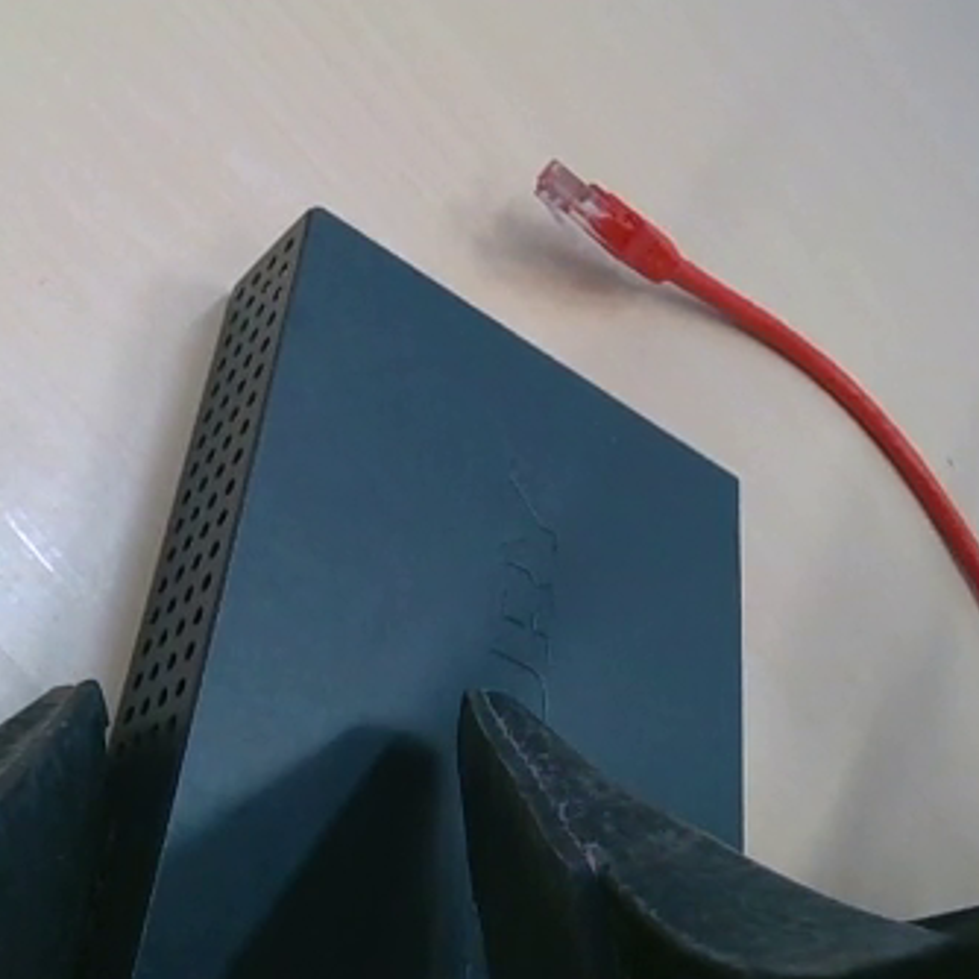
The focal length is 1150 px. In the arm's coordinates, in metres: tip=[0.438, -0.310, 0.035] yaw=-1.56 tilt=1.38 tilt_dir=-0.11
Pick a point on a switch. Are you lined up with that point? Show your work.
Switch: pixel (467, 599)
Going straight down, the gripper lands at: (282, 707)
Gap right in the image ≈ 0.026 m
Gap up in the image ≈ 0.018 m
Image right, in the arm's axes = (cos(yaw), sin(yaw)) = (cos(-1.56), sin(-1.56)) = (0.011, -1.000)
Image up, in the arm's axes = (-sin(yaw), cos(yaw)) = (1.000, 0.011)
Move = gap right × image right + gap up × image up = 0.026 × (0.011, -1.000) + 0.018 × (1.000, 0.011) = (0.018, -0.026) m
Goal = tip + move = (0.438, -0.310) + (0.018, -0.026) = (0.456, -0.336) m
Length of the move = √(0.018² + (-0.026)²) = 0.032 m
Lined up (within 0.02 m)? 0.032 ≥ 0.02, so no
